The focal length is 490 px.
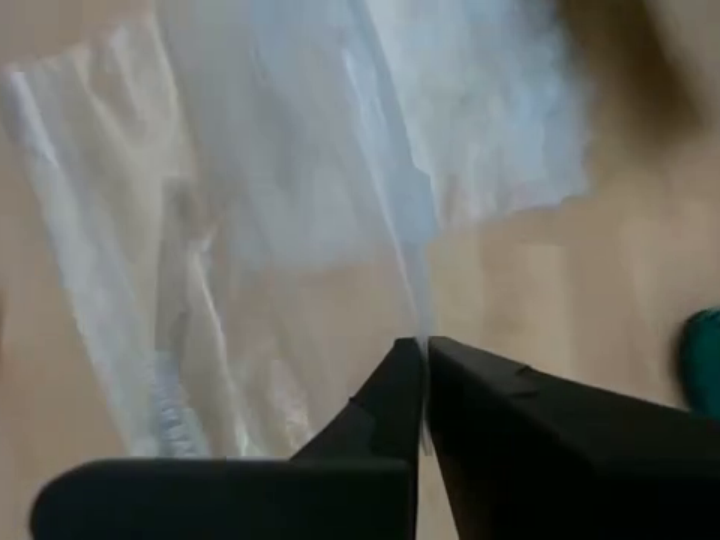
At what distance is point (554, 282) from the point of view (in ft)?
0.740

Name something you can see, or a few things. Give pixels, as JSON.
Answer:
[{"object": "clear plastic bag", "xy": [297, 197]}]

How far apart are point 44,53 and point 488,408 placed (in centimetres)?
20.7

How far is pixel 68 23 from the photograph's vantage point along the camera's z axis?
19.0cm

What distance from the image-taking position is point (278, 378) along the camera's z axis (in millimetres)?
183

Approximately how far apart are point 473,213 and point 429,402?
0.473 feet

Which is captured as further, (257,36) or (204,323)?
(257,36)

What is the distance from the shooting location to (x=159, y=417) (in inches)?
6.67

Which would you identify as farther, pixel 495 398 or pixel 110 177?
pixel 110 177

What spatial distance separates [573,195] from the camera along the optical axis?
238mm

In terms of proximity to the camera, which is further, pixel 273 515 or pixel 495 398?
pixel 495 398

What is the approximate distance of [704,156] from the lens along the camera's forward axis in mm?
273

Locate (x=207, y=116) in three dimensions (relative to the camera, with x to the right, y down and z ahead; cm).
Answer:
(-6.1, -6.2, 19.7)

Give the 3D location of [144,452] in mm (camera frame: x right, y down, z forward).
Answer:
(-73, 62, 166)

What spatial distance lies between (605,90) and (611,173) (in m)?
0.049

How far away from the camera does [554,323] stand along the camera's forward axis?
0.725ft

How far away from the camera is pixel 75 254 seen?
0.569 feet

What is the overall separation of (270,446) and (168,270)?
0.244ft
